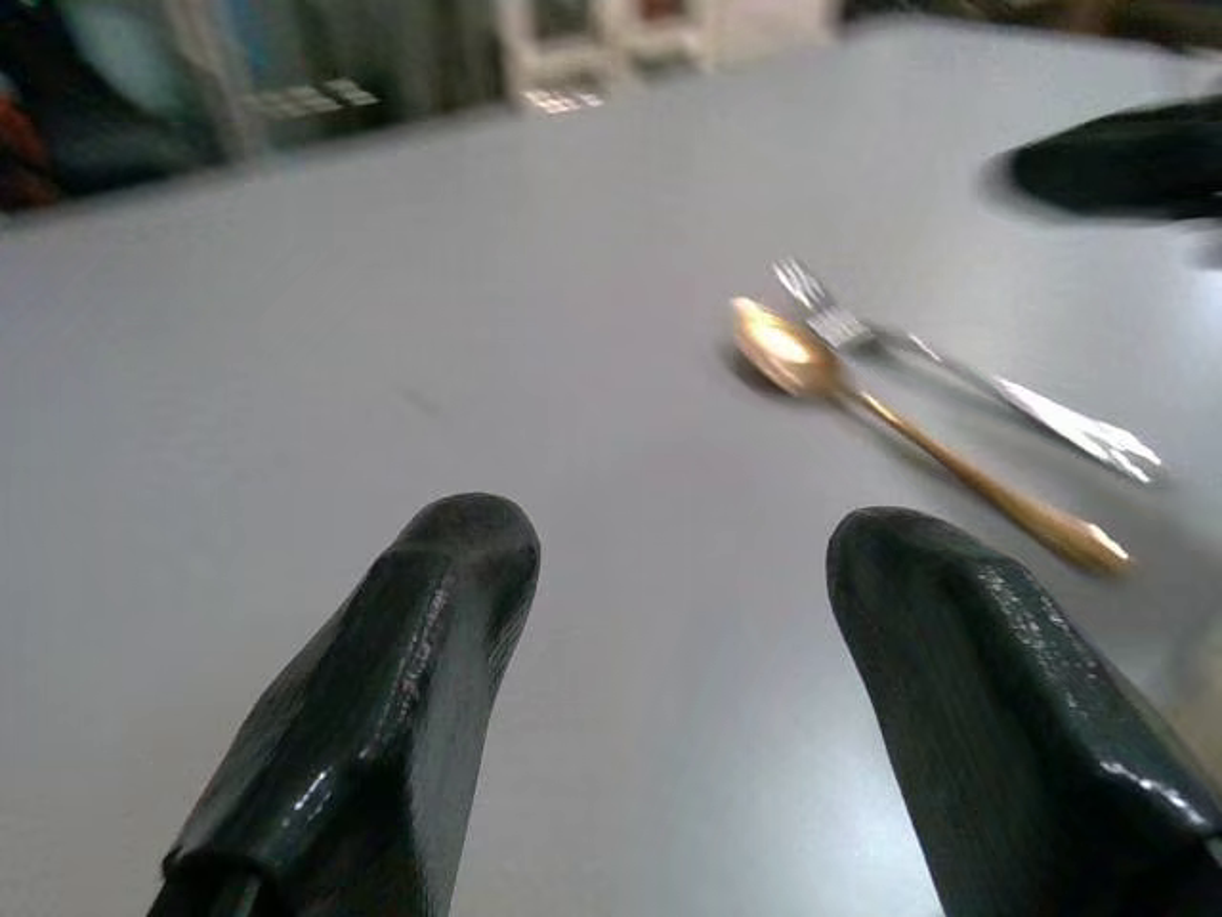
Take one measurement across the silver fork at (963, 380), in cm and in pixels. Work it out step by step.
True size ≈ 18.7 cm
Edges: (787, 289), (1153, 479)
Apparent size = √((1153 − 787)² + (479 − 289)²) = 412 px
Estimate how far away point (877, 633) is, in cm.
9.3
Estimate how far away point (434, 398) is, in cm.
34.6
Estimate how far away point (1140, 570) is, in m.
0.250
